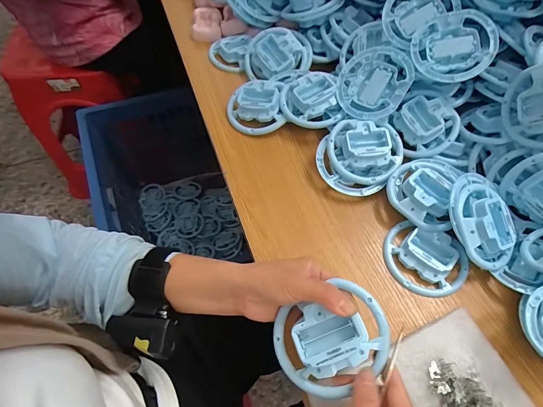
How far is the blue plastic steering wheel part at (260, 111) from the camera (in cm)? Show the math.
Edge pixels: (227, 116), (284, 116)
True size ≈ 8.9 cm
Size in pixels = 284 - 227 = 57 px
Focal length ≈ 320 px
Distance from the camera = focal length · true size / size in pixels = 320 · 8.9 / 57 = 50.0 cm
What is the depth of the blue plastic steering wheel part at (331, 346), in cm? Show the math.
Edge pixels: (333, 278), (333, 400)
True size ≈ 11.0 cm
Size in pixels = 400 - 278 = 122 px
Distance from the camera = focal length · true size / size in pixels = 320 · 11.0 / 122 = 28.9 cm
